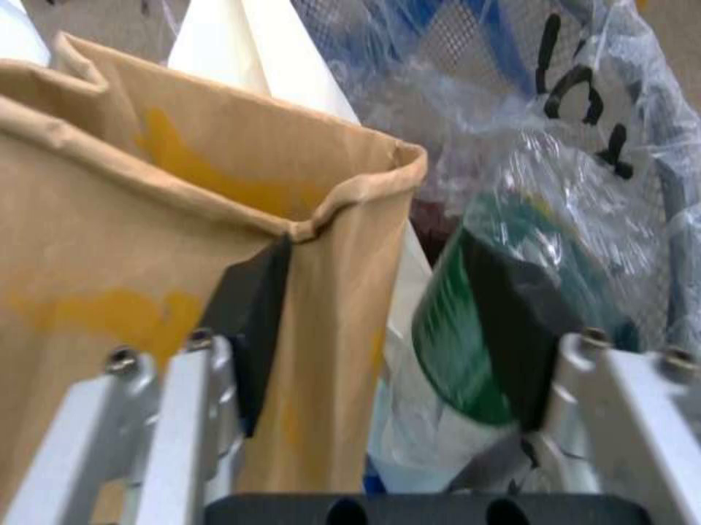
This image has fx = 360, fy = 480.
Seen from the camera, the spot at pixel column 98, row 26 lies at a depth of 1.049 metres.
